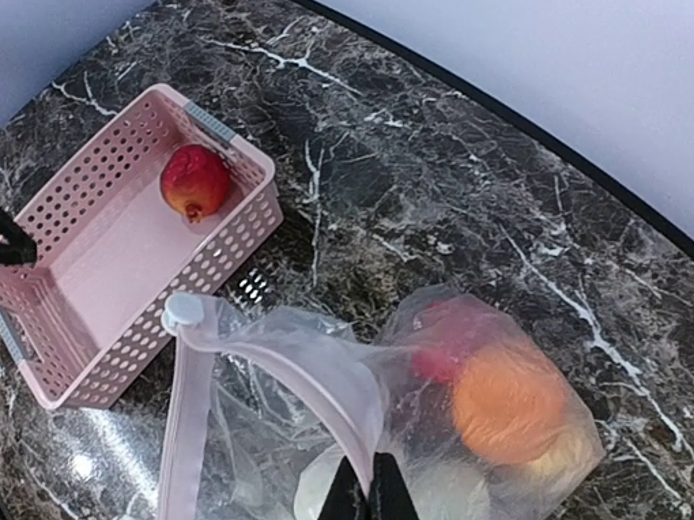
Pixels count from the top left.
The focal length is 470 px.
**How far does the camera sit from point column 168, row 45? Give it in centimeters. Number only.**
60.9

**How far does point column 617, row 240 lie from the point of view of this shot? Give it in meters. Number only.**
0.411

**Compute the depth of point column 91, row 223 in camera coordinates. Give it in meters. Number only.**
0.487

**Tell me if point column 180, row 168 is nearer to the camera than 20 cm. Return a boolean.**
false

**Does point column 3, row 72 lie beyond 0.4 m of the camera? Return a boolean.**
true

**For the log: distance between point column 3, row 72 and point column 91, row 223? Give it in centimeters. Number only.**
37.7

